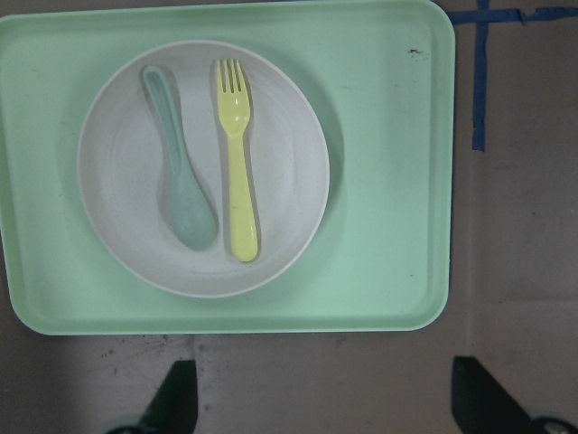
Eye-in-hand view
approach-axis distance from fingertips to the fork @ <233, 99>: 7.2in.
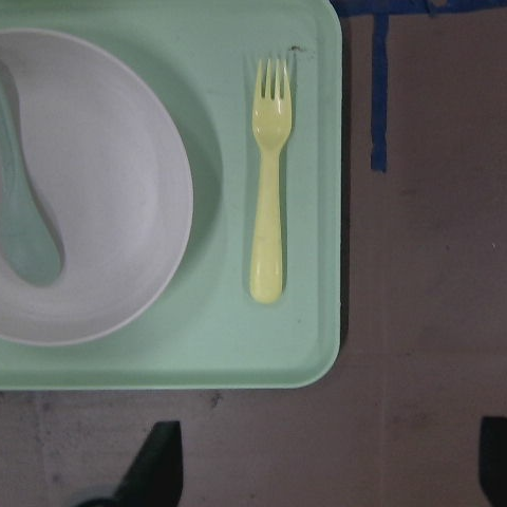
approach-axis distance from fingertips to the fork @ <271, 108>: 6.6in.
